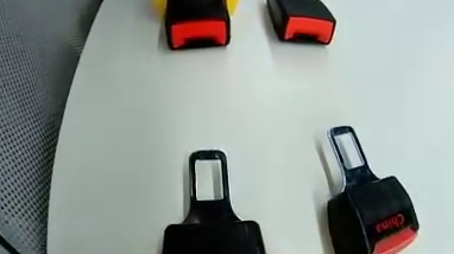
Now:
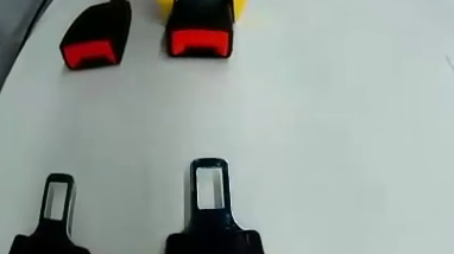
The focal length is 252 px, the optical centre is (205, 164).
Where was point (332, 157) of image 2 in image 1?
[412, 129]
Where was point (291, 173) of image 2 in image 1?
[393, 142]
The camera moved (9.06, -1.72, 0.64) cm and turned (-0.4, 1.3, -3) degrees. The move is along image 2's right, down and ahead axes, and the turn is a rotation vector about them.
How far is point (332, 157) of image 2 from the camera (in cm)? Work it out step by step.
Match in image 1: (412, 129)
Lens distortion: too large to triangulate
Estimated depth ≈ 16.2 cm
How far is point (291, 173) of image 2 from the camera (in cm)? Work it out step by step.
Match in image 1: (393, 142)
Lens distortion: too large to triangulate
Estimated depth ≈ 15.5 cm
